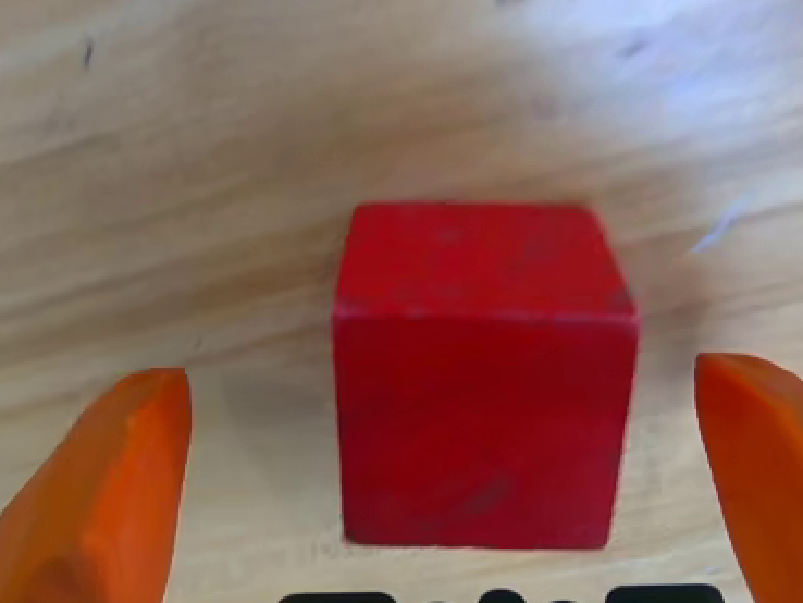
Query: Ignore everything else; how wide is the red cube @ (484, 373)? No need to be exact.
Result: 4 centimetres
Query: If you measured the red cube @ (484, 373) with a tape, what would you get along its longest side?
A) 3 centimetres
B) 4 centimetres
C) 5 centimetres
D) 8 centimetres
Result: C
